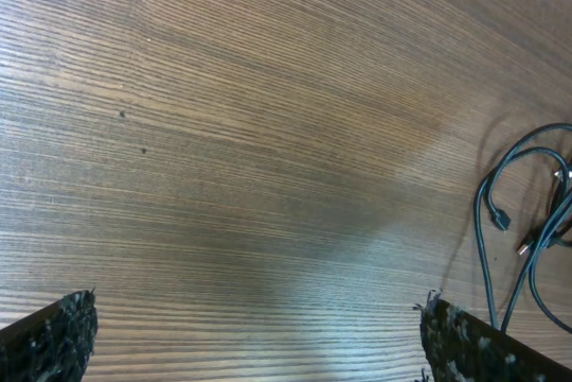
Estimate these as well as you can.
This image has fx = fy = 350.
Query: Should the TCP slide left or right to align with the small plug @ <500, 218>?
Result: right
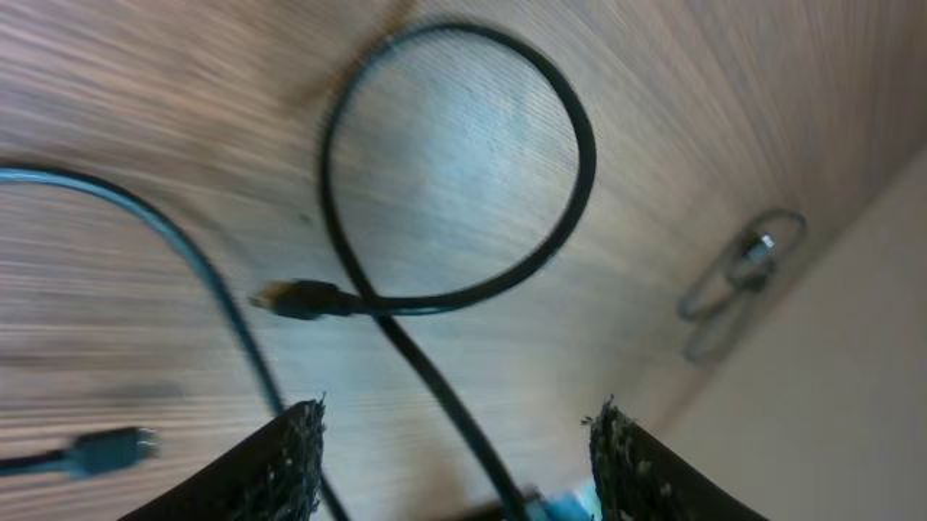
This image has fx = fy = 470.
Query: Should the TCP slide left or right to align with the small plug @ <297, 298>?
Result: left
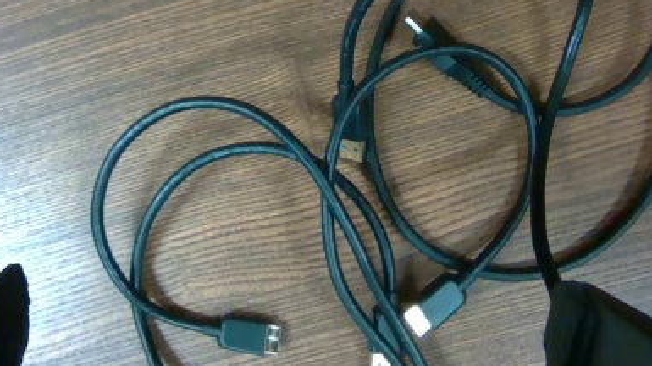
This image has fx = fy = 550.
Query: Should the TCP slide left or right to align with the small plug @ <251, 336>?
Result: left
